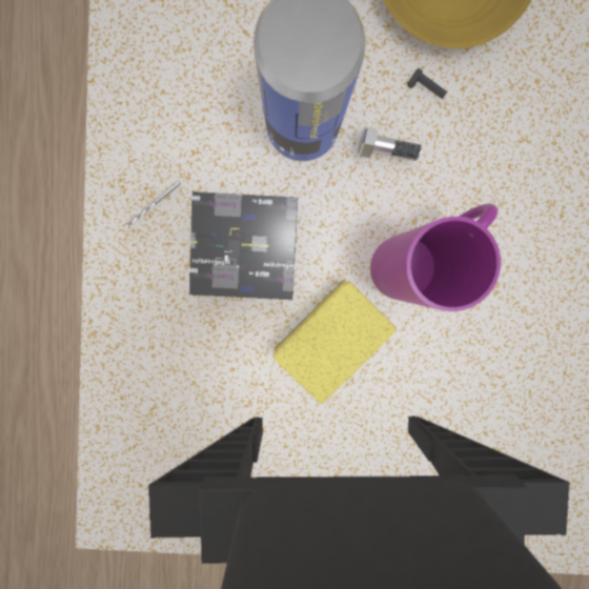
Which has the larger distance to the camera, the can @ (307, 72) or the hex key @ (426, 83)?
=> hex key
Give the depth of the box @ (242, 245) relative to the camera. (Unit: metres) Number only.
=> 0.285
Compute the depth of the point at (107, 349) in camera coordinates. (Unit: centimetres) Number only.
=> 31.0
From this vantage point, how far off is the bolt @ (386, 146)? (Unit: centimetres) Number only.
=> 28.2
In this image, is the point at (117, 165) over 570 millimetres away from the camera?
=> no
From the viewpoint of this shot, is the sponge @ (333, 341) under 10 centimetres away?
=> no
